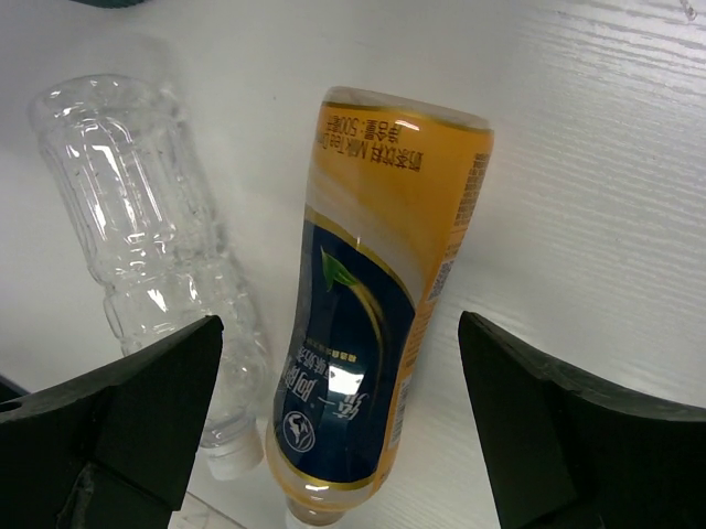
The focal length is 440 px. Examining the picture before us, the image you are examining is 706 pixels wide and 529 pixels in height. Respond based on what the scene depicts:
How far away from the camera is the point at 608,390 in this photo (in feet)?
0.266

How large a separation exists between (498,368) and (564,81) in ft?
0.406

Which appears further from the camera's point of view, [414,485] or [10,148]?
[10,148]

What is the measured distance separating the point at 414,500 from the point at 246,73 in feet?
0.807

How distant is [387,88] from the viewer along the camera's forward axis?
194 mm

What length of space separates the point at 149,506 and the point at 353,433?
9.3cm

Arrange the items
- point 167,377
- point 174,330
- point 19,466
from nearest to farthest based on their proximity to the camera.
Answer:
1. point 19,466
2. point 167,377
3. point 174,330

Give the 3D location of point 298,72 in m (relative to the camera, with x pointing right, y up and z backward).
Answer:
(-0.027, 0.093, -0.207)

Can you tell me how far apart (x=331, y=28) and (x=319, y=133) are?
3.10 inches

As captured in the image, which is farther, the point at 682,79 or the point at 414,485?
the point at 414,485

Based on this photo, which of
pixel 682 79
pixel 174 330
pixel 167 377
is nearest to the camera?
pixel 167 377

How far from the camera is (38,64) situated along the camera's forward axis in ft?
0.871

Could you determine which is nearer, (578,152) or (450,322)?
(578,152)

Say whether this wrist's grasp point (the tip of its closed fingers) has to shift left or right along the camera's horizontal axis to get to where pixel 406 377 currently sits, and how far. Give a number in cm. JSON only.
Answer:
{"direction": "right", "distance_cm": 2.7}

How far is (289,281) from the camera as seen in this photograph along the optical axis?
238 mm

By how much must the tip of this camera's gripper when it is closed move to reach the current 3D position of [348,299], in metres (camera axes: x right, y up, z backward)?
(0.003, 0.008, -0.008)

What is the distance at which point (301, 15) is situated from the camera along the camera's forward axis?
200 mm

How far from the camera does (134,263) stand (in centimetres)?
22.5

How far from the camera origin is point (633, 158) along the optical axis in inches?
6.56

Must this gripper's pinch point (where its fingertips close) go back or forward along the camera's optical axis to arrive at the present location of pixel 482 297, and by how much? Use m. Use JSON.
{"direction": "forward", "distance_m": 0.052}

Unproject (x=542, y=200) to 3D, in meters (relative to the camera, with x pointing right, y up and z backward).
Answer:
(0.078, 0.028, -0.182)

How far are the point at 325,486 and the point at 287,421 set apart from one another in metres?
0.033

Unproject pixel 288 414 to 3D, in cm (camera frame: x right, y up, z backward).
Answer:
(-2.8, -6.2, -18.2)

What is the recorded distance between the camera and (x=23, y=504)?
0.206 feet

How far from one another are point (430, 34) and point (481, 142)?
6.5cm

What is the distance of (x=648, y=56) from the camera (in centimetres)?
15.8

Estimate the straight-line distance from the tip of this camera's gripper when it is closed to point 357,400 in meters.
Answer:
0.041
